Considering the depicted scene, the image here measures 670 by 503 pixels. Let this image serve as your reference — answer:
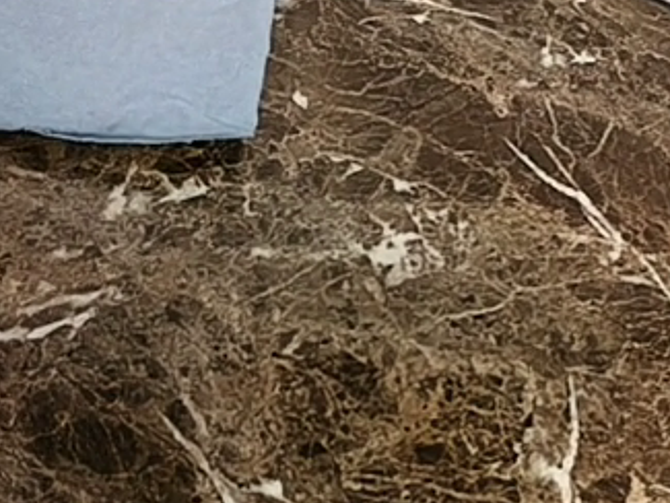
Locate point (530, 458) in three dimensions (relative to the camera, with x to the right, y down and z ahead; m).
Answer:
(0.080, 0.085, 0.274)

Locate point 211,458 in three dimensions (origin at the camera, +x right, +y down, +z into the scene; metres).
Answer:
(-0.045, 0.073, 0.243)

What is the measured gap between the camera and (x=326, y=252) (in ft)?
0.959

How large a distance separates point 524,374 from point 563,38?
0.718ft

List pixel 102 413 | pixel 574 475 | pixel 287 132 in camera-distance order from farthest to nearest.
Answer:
pixel 287 132 > pixel 574 475 > pixel 102 413

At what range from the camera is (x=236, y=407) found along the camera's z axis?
0.254 m

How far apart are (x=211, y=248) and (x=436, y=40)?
0.173m

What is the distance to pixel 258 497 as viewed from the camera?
24.1 centimetres

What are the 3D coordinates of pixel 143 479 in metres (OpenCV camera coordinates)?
(-0.069, 0.078, 0.234)

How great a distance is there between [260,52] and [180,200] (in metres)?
0.068

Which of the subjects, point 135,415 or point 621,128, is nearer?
point 135,415

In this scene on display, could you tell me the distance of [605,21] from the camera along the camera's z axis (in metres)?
0.420

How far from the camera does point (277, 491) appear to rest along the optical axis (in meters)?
0.244

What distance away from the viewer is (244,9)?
0.956ft

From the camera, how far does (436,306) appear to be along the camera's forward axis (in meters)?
0.294

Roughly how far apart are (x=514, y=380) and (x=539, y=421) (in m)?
0.021

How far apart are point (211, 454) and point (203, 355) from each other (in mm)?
37

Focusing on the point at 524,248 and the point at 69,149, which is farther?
the point at 524,248

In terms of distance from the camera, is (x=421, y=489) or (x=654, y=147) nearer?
(x=421, y=489)

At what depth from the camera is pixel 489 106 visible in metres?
0.355

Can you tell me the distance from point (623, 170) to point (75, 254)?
279mm

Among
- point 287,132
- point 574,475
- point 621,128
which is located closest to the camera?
point 574,475

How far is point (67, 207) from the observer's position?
0.272m
